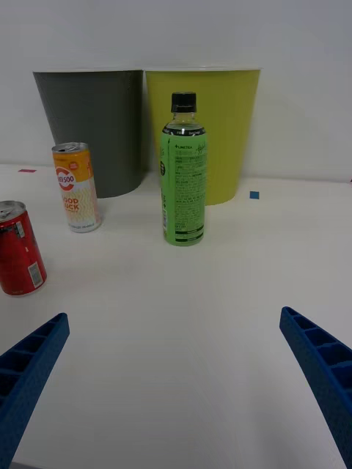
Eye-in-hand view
[INFO] the green-label plastic bottle aperture needed: 6.2 centimetres
[INFO] the orange-and-white can at 75,187 max extent: 14.0 centimetres
[INFO] the green-label plastic bottle end-to-end length: 20.4 centimetres
[INFO] line length the green-label plastic bottle at 182,173 to the light green bin at 213,124: 14.3 centimetres
[INFO] the orange-and-white can at 75,187 grasp width: 5.0 centimetres
